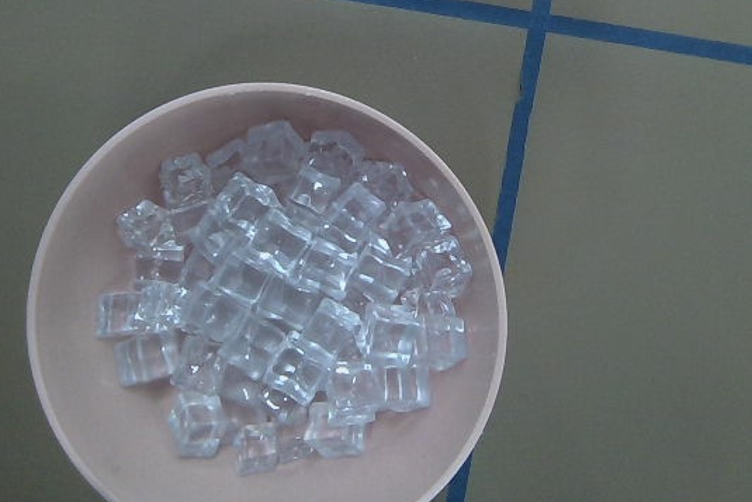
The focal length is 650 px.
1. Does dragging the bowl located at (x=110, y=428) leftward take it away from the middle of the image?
yes
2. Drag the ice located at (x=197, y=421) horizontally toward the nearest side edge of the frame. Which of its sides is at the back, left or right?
right
